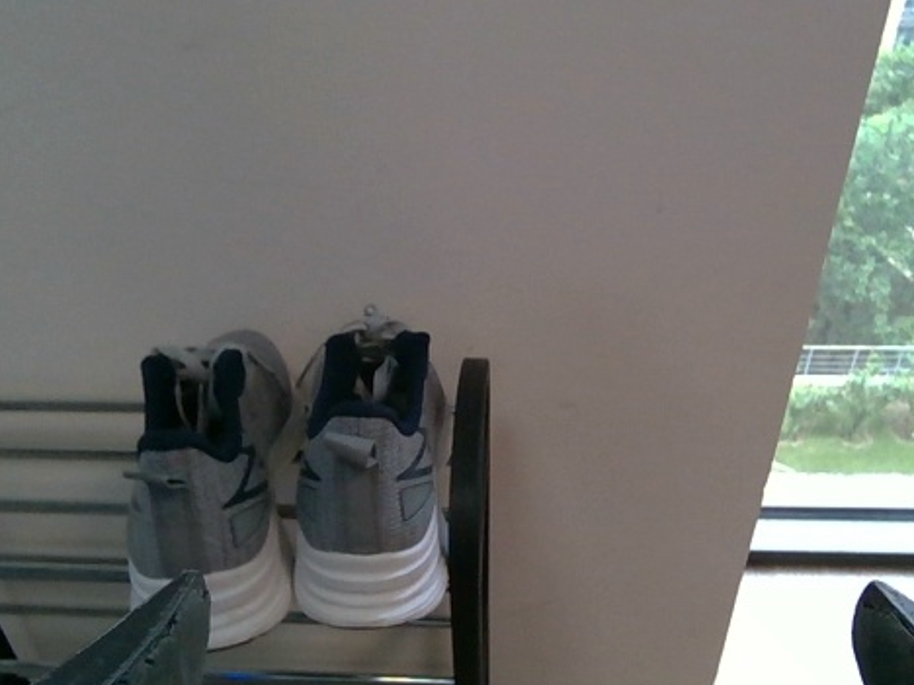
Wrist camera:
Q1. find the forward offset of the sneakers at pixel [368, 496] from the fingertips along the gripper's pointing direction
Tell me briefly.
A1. Estimated 22.5 cm.

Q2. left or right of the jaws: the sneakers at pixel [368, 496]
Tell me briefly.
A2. Pretty sure it's left.

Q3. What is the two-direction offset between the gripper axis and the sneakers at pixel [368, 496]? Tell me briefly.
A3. Go 5.6 cm left and 14.2 cm down.

